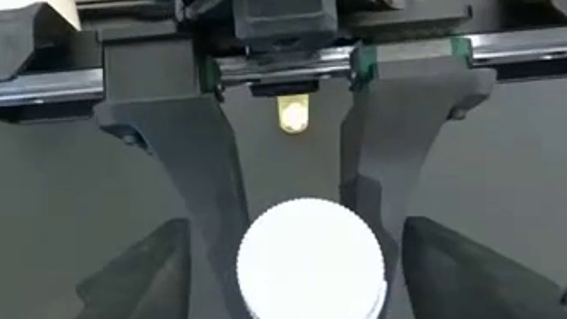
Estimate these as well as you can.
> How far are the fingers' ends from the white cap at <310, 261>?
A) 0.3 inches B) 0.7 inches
A) 0.3 inches
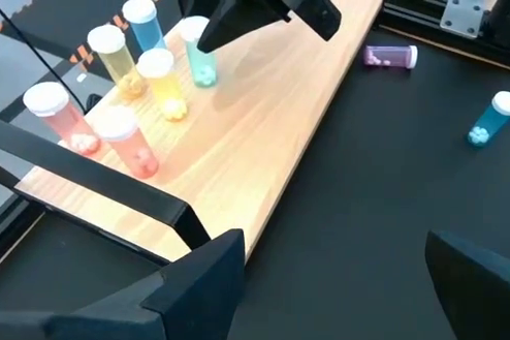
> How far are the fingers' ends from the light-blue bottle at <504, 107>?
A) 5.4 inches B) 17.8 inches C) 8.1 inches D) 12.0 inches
D) 12.0 inches
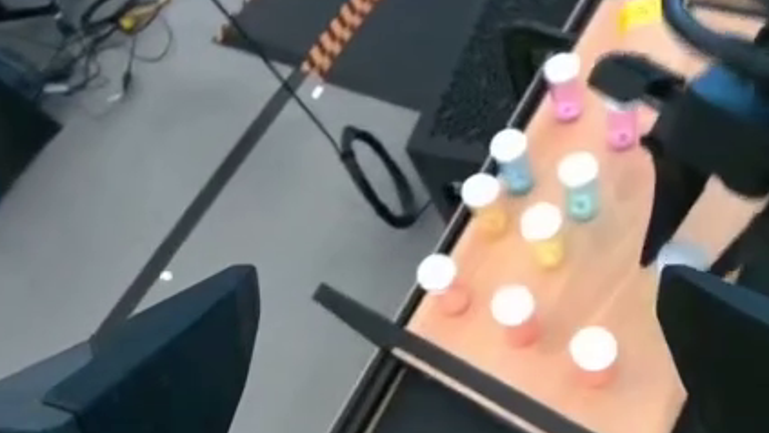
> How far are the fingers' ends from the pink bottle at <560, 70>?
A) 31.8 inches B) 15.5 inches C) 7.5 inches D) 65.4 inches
B) 15.5 inches
